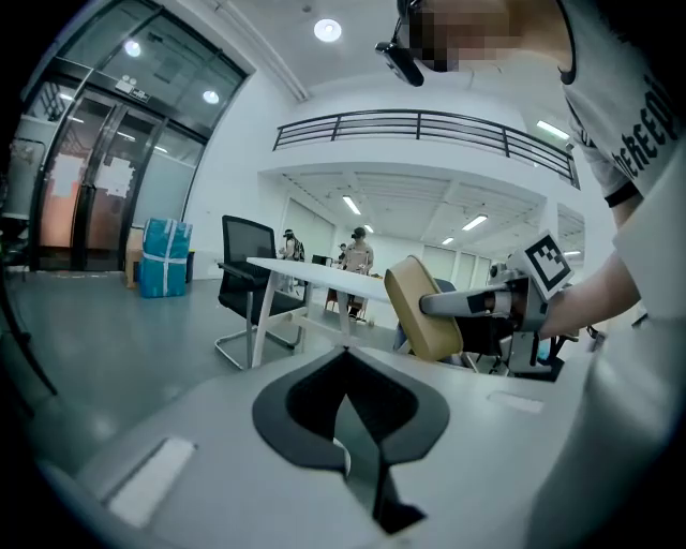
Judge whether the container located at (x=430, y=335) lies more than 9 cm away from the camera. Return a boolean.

true

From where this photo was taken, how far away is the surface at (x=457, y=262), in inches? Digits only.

223

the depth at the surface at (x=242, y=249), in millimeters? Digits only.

1005

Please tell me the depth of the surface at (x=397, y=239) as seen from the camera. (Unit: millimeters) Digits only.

6655

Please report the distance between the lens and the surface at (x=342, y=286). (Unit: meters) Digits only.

0.45

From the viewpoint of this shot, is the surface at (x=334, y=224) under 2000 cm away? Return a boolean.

true

